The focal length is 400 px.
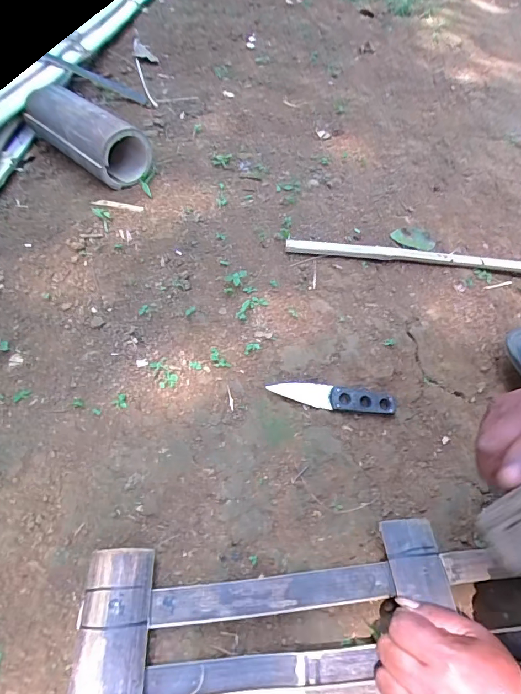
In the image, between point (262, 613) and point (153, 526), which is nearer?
point (262, 613)

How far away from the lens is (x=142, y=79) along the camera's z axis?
1.082 metres

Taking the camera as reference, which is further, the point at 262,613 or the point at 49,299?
the point at 49,299

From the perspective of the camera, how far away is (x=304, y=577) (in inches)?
14.49

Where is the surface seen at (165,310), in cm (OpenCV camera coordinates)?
(-13.4, -5.1, 56.7)

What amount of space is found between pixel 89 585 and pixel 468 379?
49.4cm

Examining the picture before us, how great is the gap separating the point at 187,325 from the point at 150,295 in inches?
3.33

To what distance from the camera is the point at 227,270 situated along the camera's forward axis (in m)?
0.620

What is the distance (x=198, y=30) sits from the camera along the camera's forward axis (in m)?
1.313

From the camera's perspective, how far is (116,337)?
543 millimetres

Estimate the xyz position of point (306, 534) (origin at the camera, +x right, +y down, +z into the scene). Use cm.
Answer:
(4.7, 19.1, 40.7)

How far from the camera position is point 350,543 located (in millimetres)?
408

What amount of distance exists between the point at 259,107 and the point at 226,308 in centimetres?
66.6

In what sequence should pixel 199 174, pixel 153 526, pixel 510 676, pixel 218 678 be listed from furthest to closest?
pixel 199 174 → pixel 153 526 → pixel 218 678 → pixel 510 676

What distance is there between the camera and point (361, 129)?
0.979 m

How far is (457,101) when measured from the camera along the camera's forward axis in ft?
3.853

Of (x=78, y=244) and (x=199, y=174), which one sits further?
(x=199, y=174)

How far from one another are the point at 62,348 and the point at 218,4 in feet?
5.305

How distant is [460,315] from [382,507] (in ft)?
1.071

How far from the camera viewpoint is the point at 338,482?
1.433 feet

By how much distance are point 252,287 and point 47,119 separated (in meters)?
0.522

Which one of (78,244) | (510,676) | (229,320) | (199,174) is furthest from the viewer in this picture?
(199,174)

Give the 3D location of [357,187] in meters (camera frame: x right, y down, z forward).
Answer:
(0.191, -0.313, 0.790)
